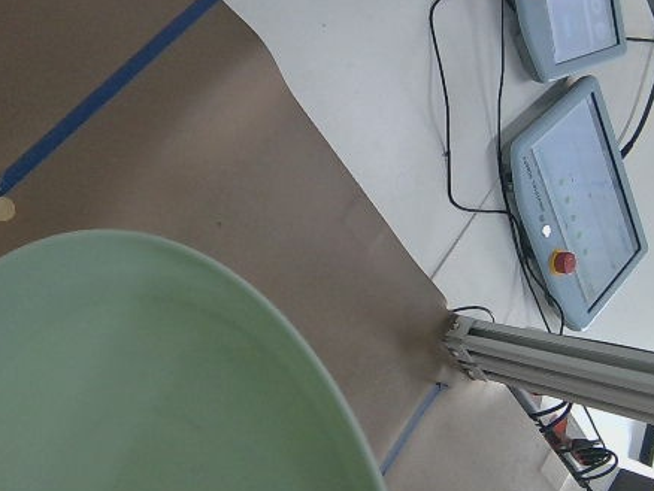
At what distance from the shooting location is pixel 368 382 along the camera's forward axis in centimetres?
61.2

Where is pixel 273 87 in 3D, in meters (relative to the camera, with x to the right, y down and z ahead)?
(-0.040, -0.121, 0.528)

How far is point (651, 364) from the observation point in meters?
0.516

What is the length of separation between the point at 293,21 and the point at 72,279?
50.6cm

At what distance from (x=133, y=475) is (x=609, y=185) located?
908 mm

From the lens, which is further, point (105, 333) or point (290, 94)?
point (290, 94)

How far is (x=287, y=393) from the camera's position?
206mm

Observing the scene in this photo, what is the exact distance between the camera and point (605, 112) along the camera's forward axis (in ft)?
3.130

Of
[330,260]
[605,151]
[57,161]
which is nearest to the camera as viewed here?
[57,161]

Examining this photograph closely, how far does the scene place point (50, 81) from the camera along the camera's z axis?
43.3cm

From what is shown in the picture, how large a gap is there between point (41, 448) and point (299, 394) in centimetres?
8.2

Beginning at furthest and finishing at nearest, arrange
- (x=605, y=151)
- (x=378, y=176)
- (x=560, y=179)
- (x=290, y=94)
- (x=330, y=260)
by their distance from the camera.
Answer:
(x=605, y=151) > (x=560, y=179) > (x=378, y=176) > (x=330, y=260) > (x=290, y=94)

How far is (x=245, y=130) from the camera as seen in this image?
51.9 cm

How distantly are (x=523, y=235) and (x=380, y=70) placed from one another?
30.4cm

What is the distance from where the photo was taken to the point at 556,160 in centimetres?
89.5

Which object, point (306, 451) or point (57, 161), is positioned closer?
point (306, 451)

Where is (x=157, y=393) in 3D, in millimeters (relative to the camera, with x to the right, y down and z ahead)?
(-51, 44, 212)

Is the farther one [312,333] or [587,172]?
[587,172]

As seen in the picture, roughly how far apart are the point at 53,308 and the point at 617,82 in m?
1.002

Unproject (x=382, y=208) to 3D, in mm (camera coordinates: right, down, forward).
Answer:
(61, -41, 753)

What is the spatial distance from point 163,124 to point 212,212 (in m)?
0.072

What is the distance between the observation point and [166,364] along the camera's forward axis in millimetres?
213

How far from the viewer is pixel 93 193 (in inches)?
17.88
